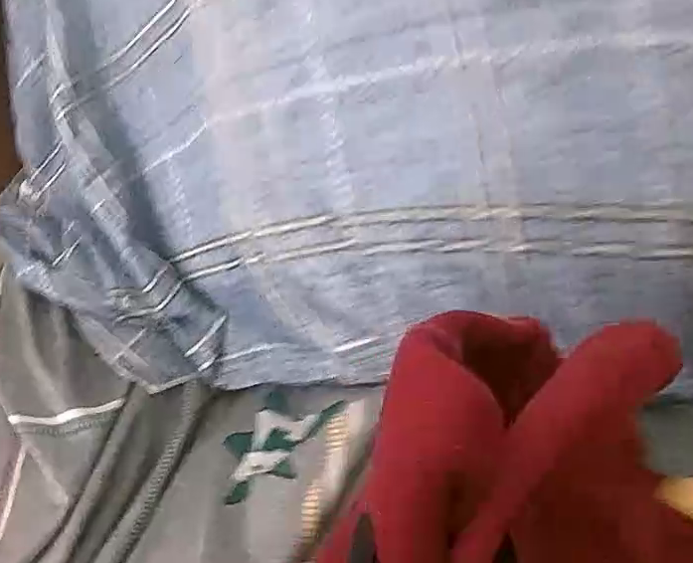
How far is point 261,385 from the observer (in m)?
0.448

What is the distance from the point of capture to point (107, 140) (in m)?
0.410

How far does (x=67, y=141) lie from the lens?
396 mm

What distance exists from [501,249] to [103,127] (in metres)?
0.296

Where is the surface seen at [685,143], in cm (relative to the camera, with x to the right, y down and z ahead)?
(12.9, -5.8, 20.8)

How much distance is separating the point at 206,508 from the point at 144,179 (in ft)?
0.763

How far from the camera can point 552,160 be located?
24.6 cm

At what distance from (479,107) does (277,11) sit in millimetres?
122

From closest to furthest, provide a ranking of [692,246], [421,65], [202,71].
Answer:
[692,246]
[421,65]
[202,71]

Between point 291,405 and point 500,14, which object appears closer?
point 500,14

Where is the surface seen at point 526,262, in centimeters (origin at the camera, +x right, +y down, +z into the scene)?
(8.2, -1.0, 27.2)

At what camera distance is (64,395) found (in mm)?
412

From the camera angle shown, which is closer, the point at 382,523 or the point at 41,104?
the point at 382,523

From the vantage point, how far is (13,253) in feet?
1.539

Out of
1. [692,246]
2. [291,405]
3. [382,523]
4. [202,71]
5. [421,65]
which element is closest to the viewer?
[382,523]

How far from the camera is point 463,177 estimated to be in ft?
0.900

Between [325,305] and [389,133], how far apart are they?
116 millimetres

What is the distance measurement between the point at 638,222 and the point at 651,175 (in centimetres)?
2.1

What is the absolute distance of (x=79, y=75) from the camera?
1.288ft

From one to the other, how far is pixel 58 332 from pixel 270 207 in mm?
222

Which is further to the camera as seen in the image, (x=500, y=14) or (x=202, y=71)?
(x=202, y=71)

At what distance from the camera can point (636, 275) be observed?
9.56 inches

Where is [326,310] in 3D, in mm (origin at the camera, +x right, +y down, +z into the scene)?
(-12, 17, 363)
